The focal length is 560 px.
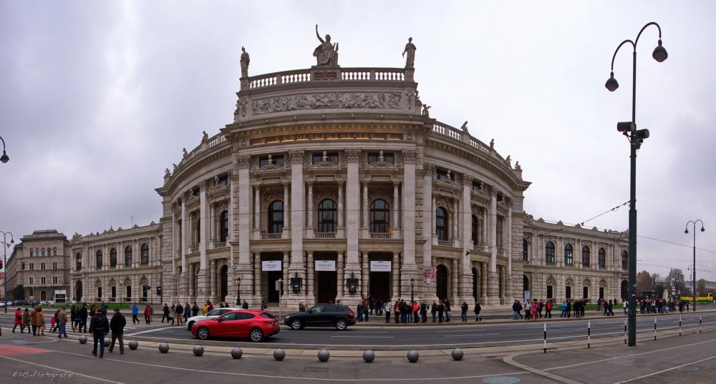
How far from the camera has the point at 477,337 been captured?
87.7 ft

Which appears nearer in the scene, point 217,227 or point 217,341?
point 217,341

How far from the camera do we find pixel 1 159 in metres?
27.4

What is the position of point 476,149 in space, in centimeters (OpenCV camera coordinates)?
(1173, -425, 5534)

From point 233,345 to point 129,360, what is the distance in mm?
5406

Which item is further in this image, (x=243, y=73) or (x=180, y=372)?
(x=243, y=73)

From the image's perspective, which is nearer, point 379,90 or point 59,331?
point 59,331

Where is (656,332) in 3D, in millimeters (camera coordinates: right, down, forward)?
(15259, 7163, 28531)

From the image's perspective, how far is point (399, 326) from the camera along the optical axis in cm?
3544

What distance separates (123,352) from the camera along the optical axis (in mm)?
19766

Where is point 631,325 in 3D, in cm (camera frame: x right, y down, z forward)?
(1008, 494, 2062)

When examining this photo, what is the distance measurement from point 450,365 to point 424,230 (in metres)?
31.2

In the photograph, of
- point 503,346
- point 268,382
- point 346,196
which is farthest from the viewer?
point 346,196

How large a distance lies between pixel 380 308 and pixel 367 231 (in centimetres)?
669

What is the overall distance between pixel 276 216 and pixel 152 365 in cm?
3380

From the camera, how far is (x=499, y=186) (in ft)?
205

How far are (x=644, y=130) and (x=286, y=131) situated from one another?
3220cm

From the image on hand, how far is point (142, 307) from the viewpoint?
70.2m

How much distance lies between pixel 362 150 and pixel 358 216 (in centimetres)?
565

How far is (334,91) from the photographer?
48156mm

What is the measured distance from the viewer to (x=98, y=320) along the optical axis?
18797mm

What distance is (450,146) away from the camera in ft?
170

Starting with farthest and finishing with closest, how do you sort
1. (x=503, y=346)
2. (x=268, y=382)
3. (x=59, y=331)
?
(x=59, y=331)
(x=503, y=346)
(x=268, y=382)
